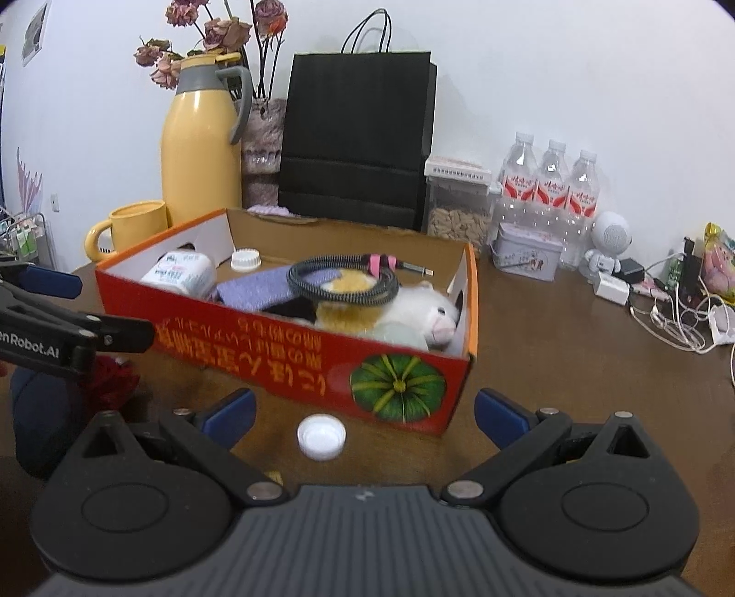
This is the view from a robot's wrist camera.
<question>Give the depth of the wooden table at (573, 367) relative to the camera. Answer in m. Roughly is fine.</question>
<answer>0.30 m.</answer>
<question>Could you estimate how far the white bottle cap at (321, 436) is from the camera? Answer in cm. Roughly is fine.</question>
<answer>20 cm.</answer>
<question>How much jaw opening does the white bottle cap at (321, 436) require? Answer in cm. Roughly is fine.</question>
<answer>3 cm.</answer>
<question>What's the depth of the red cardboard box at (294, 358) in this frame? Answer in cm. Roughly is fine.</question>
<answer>21 cm.</answer>
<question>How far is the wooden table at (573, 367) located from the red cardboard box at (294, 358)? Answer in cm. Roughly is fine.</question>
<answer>27 cm.</answer>
